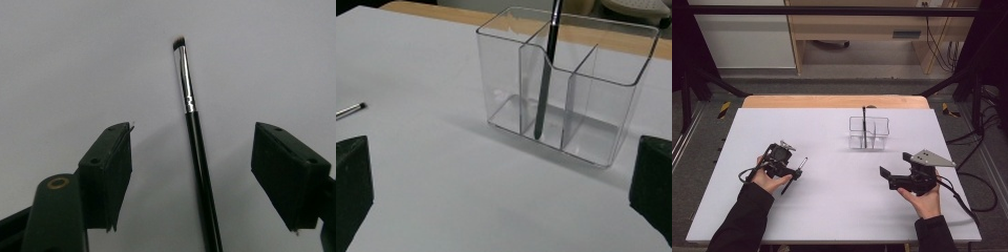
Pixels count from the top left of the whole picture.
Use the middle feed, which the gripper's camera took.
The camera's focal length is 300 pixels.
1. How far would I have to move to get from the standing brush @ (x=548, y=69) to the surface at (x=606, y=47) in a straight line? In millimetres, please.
64mm
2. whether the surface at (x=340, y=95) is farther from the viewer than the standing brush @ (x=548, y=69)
yes
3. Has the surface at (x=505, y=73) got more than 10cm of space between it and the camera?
yes
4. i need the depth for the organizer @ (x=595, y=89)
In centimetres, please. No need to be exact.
21cm
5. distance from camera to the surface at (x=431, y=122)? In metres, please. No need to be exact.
0.32m
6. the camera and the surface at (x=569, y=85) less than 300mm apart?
yes
